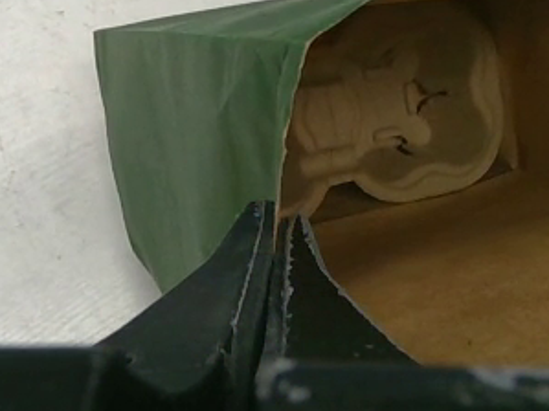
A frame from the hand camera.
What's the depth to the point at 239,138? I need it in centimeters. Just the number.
15.4

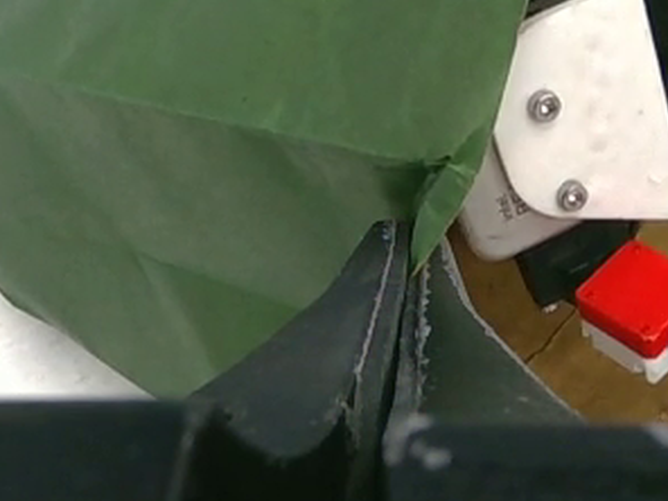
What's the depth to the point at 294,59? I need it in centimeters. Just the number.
15.4

